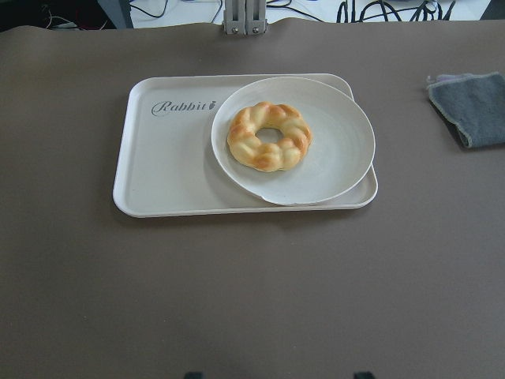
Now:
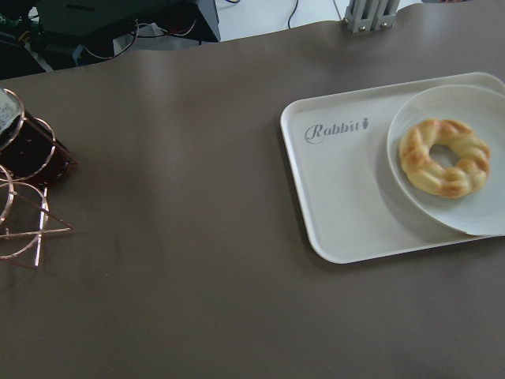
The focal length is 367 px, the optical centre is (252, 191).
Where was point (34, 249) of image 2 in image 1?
out of view
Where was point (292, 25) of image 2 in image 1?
hidden
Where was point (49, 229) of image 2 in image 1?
out of view
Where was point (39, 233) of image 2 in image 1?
out of view
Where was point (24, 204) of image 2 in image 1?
out of view
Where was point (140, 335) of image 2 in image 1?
out of view
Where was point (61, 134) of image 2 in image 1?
out of view
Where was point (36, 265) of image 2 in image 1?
out of view
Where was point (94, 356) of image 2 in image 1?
out of view
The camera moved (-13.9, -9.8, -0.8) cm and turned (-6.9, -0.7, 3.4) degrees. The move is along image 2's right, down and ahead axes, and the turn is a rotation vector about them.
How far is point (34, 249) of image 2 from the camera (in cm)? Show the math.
Match in image 1: out of view, so can't triangulate
Depth by eye ≈ 43.7 cm
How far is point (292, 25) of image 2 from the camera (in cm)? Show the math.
Match in image 1: hidden, so can't triangulate
Depth by eye ≈ 73.3 cm
